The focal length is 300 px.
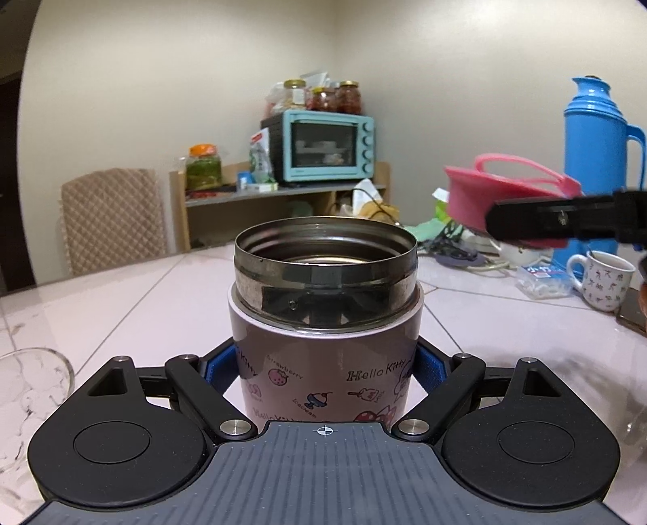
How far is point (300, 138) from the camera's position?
113.6 cm

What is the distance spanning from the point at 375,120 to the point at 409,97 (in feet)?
0.72

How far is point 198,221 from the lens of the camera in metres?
1.17

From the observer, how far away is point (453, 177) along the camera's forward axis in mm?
144

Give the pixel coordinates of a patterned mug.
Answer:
[604,281]

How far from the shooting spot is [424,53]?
930 millimetres

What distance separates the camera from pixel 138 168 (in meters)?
1.02

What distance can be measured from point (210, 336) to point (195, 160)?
987mm

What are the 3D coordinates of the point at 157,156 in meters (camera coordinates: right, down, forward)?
(-0.680, -0.455, 1.050)

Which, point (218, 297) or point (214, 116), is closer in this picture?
point (218, 297)

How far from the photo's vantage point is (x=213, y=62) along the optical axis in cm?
104.7

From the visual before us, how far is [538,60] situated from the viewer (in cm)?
59.1

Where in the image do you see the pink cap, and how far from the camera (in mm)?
[510,190], 117 mm

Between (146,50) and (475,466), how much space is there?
58.43 inches

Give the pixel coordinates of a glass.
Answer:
(24,404)

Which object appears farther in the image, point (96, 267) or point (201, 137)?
point (201, 137)

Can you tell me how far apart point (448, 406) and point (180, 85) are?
4.564 feet

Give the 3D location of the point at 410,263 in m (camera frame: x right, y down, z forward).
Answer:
(0.028, -0.001, 0.095)

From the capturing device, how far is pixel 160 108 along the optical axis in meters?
1.00

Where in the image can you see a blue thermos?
(598, 161)

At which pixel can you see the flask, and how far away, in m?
(324, 364), 0.092 m

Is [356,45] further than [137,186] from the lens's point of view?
Yes
